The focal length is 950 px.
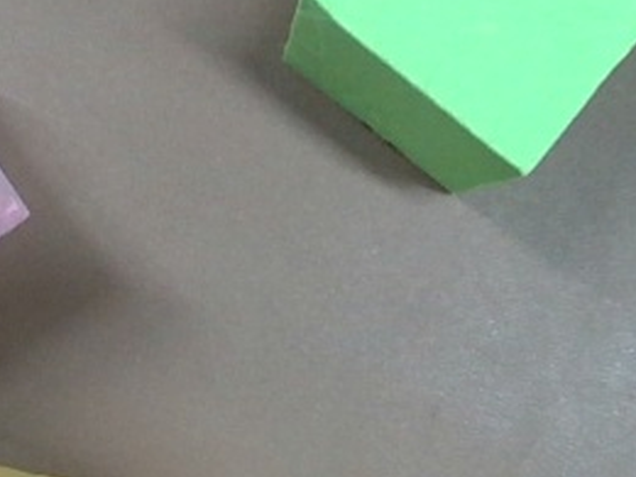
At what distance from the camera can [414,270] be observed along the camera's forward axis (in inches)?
10.31

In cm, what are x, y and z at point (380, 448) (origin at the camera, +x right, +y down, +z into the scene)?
(1.7, 5.8, 25.7)

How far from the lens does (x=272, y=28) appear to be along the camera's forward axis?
10.38 inches

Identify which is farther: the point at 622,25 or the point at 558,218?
the point at 558,218

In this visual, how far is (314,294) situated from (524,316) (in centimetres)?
5.8

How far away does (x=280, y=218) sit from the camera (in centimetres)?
26.0

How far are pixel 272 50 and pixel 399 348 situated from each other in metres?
0.088

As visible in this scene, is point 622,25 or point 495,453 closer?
point 622,25

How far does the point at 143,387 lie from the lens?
25.2cm

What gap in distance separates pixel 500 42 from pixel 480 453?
11.2cm

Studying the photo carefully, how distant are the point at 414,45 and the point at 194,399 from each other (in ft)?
0.359

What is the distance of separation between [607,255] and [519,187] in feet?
0.100

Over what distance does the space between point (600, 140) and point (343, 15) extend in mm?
98

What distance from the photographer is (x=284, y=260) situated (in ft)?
0.849

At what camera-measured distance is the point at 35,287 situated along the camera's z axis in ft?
0.826

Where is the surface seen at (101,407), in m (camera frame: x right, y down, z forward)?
(-0.059, 0.046, 0.251)

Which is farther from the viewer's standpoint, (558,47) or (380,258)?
(380,258)

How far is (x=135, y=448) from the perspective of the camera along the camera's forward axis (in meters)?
0.251

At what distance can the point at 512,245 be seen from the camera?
26.5cm

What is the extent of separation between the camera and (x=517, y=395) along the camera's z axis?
26.2 cm

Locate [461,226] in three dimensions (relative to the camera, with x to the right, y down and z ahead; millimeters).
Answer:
(38, -3, 264)
